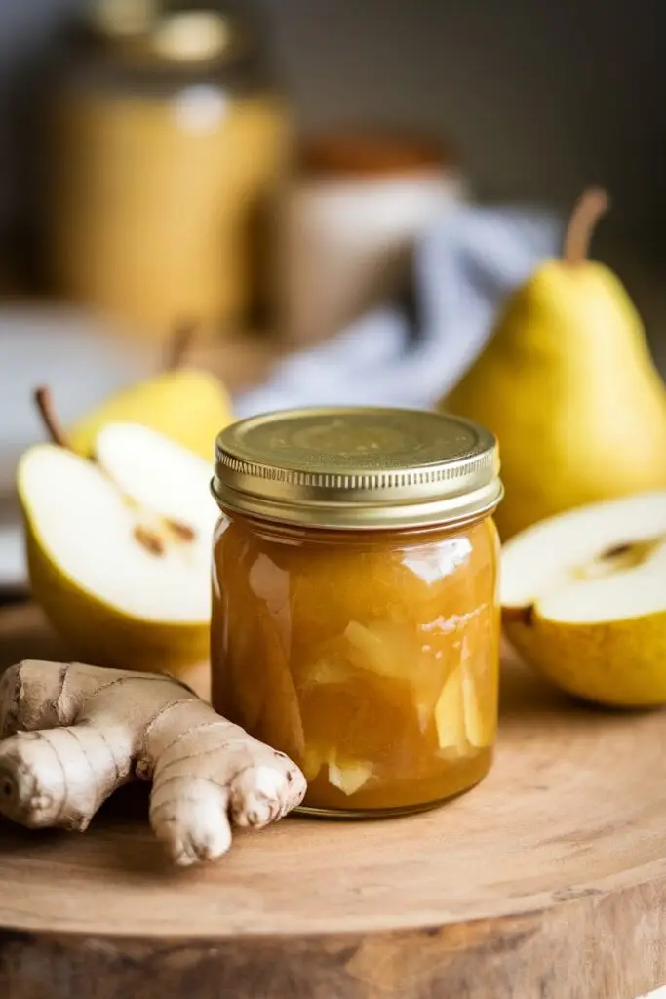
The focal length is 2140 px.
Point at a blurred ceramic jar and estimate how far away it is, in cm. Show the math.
Position in the image: (357, 224)
Opposite edges: (285, 337), (412, 139)
Apparent size = √((412 - 285)² + (337 - 139)²) = 235 px
Real size ≈ 10.0 cm
Distance = focal length × real size / apparent size = 2140 × 10.0 / 235 = 91.1 cm
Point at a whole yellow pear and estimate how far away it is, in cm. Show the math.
Position in the image: (165, 406)
Opposite edges: (67, 431), (224, 389)
Apparent size = √((224 - 67)² + (431 - 389)²) = 163 px
Real size ≈ 4.8 cm
Distance = focal length × real size / apparent size = 2140 × 4.8 / 163 = 63.0 cm
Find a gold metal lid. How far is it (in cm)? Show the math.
Position in the image: (358, 468)
Opposite edges: (215, 464), (497, 470)
Apparent size = √((497 - 215)² + (470 - 464)²) = 282 px
Real size ≈ 6.3 cm
Distance = focal length × real size / apparent size = 2140 × 6.3 / 282 = 47.8 cm
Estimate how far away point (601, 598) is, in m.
0.528
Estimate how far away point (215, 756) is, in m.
0.470
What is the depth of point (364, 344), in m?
0.855
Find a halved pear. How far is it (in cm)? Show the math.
Position in the image: (123, 548)
Opposite edges: (100, 432), (157, 670)
Apparent size = √((157 - 100)² + (670 - 432)²) = 245 px
Real size ≈ 6.3 cm
Distance = focal length × real size / apparent size = 2140 × 6.3 / 245 = 55.0 cm
